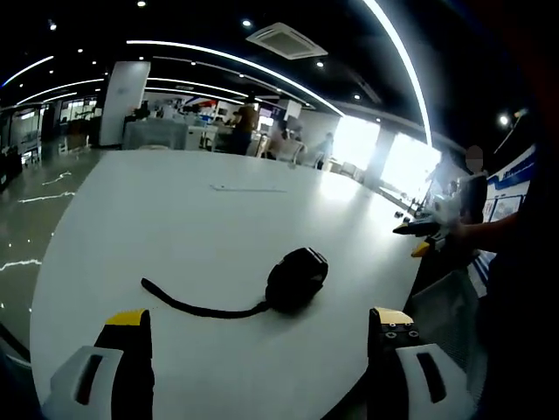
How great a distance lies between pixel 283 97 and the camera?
5632 millimetres

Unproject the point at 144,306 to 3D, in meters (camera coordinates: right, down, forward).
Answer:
(-0.160, 0.109, 0.181)

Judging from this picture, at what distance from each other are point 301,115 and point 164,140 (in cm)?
655.1

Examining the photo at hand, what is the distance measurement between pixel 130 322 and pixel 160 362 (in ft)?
0.404

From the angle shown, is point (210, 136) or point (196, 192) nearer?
point (196, 192)

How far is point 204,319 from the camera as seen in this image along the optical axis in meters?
0.201

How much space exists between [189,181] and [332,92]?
19.048 ft

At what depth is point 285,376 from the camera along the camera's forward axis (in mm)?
158

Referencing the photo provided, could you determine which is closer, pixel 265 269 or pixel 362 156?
pixel 265 269

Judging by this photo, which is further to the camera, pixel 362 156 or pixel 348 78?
pixel 362 156

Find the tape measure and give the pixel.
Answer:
[297,278]

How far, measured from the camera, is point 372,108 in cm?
416.7

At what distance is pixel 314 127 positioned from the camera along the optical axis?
5842mm

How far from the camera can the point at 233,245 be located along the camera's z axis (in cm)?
35.2

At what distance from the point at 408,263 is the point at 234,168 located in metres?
0.828

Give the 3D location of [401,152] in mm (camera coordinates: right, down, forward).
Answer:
(3532, -1838, 3774)

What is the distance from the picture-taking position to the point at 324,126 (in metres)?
5.535

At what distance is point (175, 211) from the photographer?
39.3 cm
